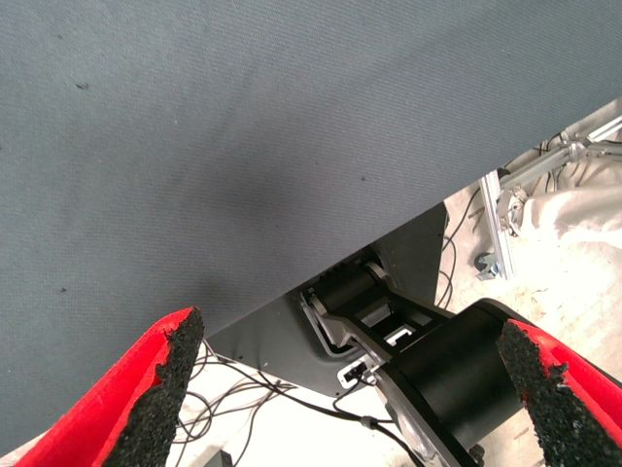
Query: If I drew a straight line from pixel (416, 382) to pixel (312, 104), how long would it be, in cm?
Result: about 37.0 cm
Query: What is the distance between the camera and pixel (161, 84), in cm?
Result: about 11.1 cm
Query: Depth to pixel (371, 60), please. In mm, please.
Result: about 131 mm
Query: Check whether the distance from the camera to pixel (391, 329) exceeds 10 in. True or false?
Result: true
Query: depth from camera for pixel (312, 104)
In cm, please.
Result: about 12.8 cm
